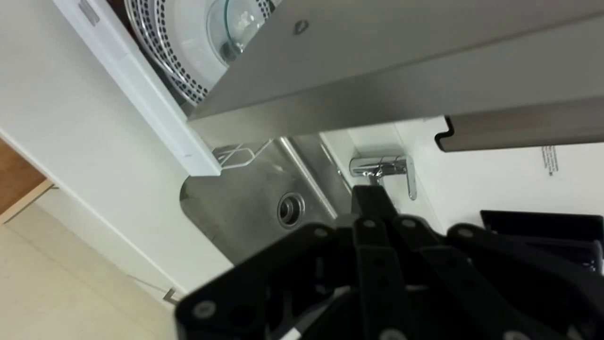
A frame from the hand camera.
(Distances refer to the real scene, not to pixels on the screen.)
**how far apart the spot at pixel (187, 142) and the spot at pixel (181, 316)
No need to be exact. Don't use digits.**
Fifty centimetres

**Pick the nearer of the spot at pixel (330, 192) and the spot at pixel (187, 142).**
The spot at pixel (187, 142)

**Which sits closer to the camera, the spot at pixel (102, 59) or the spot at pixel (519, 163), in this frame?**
The spot at pixel (102, 59)

